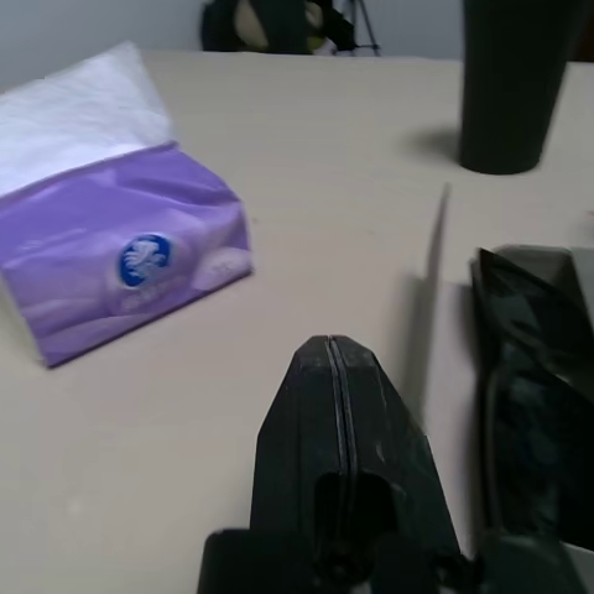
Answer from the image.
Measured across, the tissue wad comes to 4 in.
